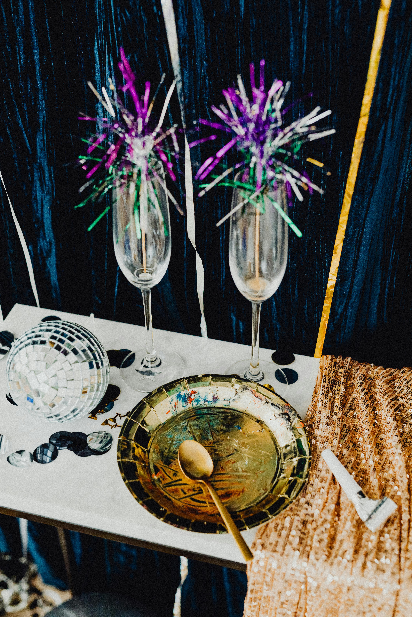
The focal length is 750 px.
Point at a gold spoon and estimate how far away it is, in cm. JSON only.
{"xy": [201, 472], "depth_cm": 68.9}
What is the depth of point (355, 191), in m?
0.75
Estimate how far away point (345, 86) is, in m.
0.70
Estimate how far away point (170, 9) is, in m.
0.70
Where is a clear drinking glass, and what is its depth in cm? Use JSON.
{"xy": [144, 268], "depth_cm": 73.2}
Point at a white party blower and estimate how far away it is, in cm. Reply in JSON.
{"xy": [357, 496], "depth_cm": 66.0}
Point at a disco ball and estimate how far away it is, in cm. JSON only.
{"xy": [58, 371], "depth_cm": 70.4}
